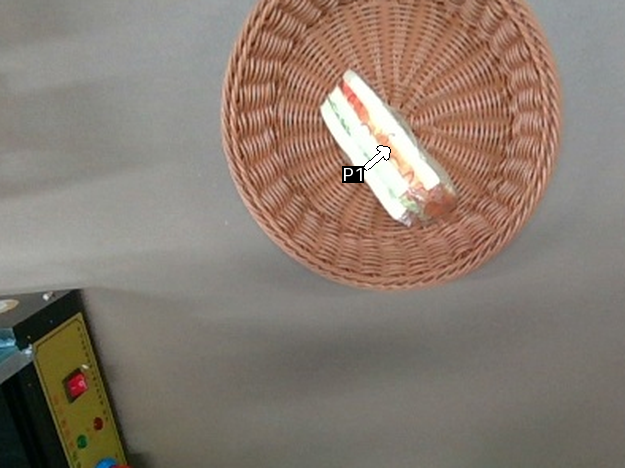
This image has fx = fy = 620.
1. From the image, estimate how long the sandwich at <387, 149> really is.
Best guess, 14.5 centimeters.
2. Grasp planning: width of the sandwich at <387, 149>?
Something like 5.4 centimeters.
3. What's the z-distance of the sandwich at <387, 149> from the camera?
Looks like 50.1 centimeters.
